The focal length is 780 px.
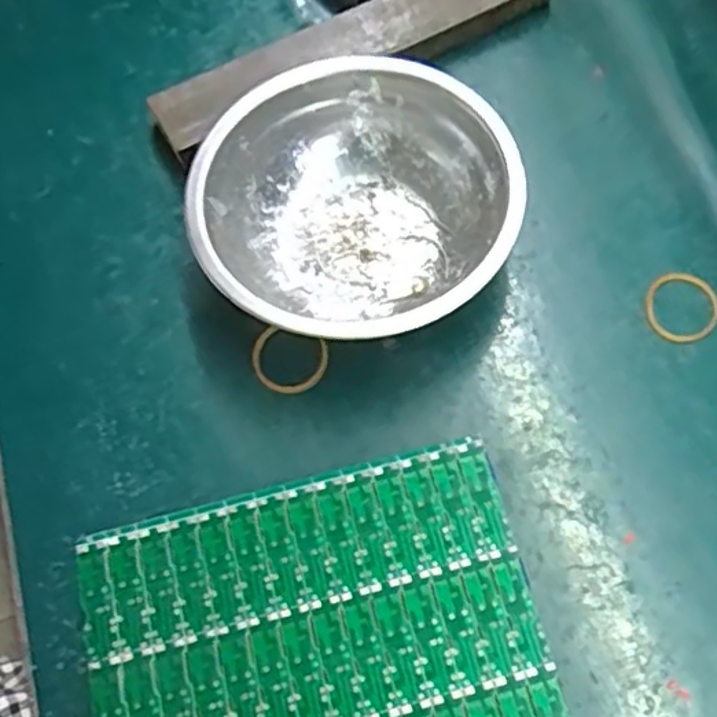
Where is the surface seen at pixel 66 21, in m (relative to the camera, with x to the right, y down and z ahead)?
(-0.144, -0.167, 0.399)

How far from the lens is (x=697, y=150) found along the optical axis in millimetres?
344

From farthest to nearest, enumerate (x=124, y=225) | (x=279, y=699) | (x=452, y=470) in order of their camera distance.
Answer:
1. (x=124, y=225)
2. (x=452, y=470)
3. (x=279, y=699)

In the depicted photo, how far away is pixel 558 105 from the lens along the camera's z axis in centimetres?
36.2

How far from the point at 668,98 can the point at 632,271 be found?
3.77 inches

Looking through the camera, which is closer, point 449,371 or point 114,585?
point 114,585

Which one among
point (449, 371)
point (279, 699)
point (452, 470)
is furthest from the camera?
point (449, 371)

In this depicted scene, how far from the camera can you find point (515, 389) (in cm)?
30.8

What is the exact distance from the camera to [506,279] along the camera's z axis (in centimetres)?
32.6

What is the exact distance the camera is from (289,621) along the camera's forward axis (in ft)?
0.877

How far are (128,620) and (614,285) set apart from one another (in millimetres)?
228

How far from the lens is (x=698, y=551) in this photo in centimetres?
27.8

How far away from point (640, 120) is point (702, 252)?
73 millimetres

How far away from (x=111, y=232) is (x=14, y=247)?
41mm

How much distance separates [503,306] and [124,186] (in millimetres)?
179

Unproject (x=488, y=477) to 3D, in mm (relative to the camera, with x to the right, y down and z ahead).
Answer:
(47, 43, 281)

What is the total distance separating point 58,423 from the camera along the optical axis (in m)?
0.315

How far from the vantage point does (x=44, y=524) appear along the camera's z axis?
0.300 metres

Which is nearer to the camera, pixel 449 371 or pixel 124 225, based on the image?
pixel 449 371

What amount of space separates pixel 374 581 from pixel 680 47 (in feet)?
0.952

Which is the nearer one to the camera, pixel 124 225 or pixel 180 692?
pixel 180 692

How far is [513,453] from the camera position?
0.297 meters

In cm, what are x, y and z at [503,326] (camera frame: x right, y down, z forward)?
(6.0, -1.3, 31.9)
